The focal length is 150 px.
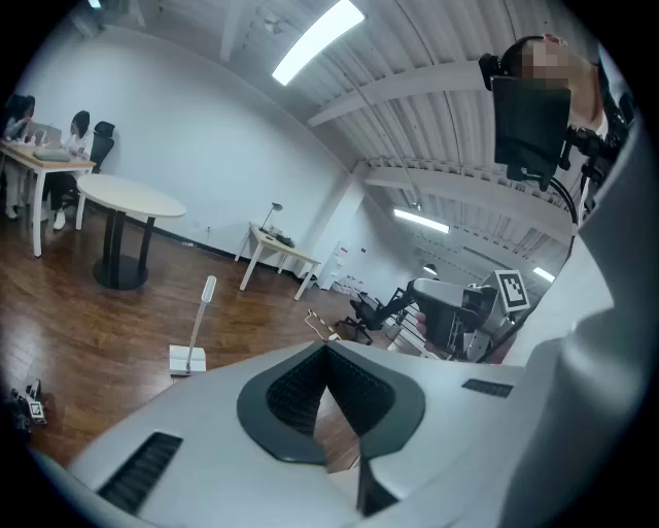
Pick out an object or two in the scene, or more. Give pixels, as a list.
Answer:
- dustpan (191, 355)

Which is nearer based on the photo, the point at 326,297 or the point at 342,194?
the point at 342,194

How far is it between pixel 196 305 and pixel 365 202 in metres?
4.09

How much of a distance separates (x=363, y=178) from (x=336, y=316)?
2.98 meters

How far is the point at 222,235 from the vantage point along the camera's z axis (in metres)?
2.31

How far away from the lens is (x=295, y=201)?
111.55 inches

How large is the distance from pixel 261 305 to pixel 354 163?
10.969ft

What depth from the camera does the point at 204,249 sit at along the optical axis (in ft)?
7.20

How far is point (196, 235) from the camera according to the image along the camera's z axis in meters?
2.04

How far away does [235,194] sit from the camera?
2.17m

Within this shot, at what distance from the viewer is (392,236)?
540.0cm

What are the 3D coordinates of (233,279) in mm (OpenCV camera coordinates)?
(-1291, 309, 1991)

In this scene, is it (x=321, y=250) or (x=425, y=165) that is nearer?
(x=425, y=165)

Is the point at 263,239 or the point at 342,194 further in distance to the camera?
the point at 342,194

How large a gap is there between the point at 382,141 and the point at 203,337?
3.51 m

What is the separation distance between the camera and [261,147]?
2073mm

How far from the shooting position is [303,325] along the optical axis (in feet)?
6.45

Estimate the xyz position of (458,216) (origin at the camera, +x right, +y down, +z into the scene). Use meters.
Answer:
(2.972, -0.936, 2.775)
